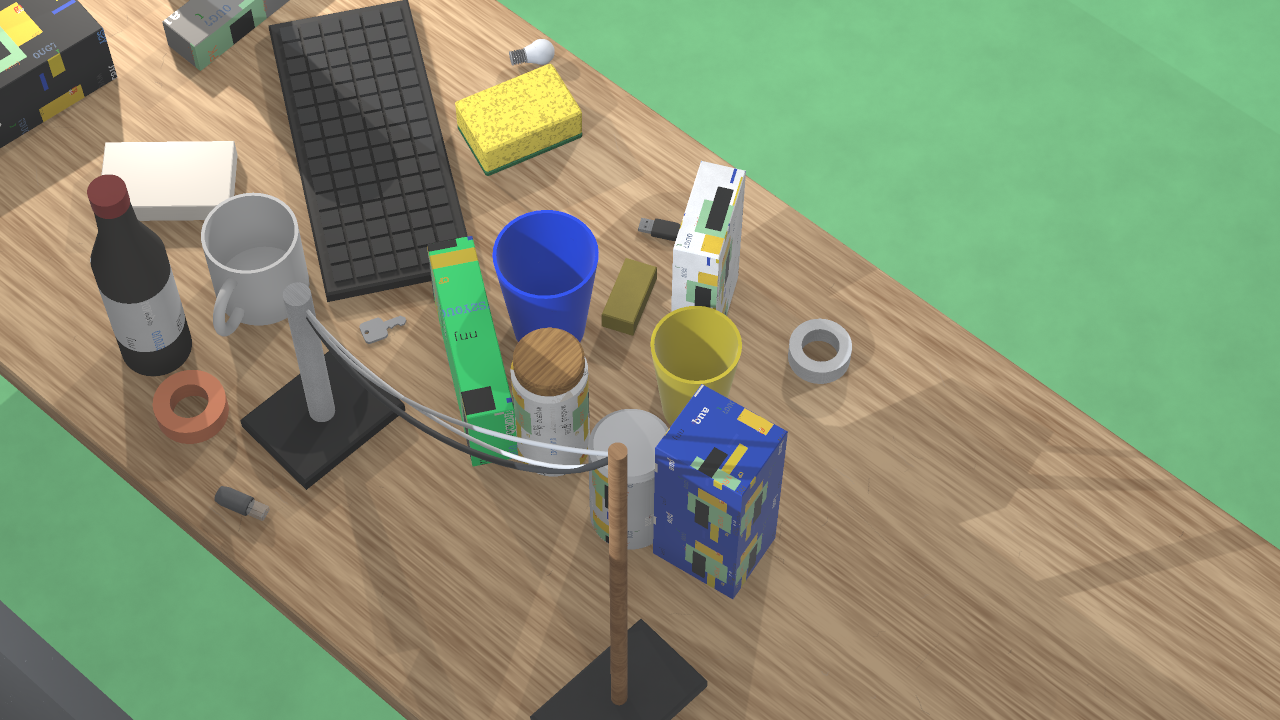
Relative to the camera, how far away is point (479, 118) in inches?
84.12

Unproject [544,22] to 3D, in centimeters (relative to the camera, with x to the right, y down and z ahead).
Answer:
(-12.0, -42.2, 304.2)

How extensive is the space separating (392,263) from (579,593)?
1.132 ft

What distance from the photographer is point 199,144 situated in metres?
2.140

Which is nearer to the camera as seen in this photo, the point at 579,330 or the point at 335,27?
the point at 579,330

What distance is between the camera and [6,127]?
2.149 metres

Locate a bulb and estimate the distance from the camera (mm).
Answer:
(533, 53), 2198 mm

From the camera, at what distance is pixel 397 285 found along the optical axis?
2.086m

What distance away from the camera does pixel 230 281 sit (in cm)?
200.9

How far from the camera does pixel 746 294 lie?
2.090 m

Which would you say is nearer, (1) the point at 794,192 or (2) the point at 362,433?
(2) the point at 362,433

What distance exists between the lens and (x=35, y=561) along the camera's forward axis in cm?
265.6

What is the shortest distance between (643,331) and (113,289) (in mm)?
445

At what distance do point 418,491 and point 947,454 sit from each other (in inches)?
17.22

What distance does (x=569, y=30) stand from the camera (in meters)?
3.035

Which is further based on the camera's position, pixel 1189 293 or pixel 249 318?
pixel 1189 293

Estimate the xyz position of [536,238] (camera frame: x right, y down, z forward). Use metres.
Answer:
(-0.086, -0.101, 2.017)

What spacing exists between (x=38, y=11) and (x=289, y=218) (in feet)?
1.061
